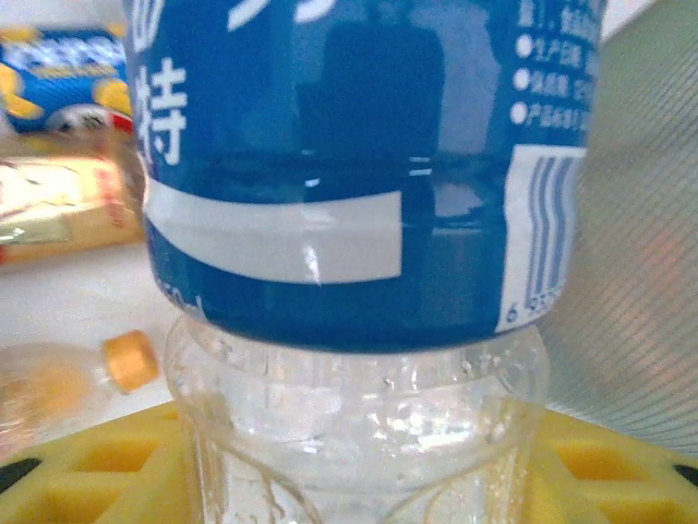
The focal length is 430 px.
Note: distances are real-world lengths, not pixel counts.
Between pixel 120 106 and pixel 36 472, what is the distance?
21.5 centimetres

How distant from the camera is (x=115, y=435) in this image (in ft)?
0.235

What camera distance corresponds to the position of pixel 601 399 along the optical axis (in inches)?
7.43

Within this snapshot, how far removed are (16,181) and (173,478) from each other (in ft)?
0.649

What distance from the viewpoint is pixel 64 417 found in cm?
24.3

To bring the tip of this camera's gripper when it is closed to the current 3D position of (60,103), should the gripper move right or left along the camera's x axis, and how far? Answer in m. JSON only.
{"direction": "left", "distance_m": 0.149}

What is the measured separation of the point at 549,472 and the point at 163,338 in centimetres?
25.2

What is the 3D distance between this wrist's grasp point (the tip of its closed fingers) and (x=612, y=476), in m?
0.049

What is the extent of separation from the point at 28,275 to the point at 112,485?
25.0 cm

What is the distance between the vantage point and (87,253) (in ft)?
0.853

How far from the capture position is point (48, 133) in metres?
0.223

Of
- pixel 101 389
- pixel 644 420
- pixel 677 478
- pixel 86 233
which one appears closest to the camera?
pixel 677 478

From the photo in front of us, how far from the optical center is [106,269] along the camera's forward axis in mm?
263

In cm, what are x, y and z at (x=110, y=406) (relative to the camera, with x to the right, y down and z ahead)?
(-14.3, 8.7, 25.7)

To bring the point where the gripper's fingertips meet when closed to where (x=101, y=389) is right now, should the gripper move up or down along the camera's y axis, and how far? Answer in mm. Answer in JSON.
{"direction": "down", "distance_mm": 40}

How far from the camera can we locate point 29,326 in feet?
0.821

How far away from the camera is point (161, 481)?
6.2cm

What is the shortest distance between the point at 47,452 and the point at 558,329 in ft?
0.610

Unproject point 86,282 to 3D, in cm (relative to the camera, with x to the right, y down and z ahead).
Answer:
(-15.9, 1.2, 25.9)

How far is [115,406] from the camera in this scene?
257mm

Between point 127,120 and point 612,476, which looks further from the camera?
point 127,120

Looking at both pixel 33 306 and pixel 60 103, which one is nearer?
pixel 60 103

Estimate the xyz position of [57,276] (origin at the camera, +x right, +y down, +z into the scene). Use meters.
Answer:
(-0.174, 0.009, 0.255)

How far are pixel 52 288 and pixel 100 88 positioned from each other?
0.122 m

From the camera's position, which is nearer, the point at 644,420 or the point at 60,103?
the point at 644,420

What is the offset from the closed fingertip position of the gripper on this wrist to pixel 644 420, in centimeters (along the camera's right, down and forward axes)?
(11.9, 3.1, 7.8)

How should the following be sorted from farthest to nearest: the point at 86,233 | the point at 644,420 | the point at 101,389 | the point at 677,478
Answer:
1. the point at 101,389
2. the point at 86,233
3. the point at 644,420
4. the point at 677,478
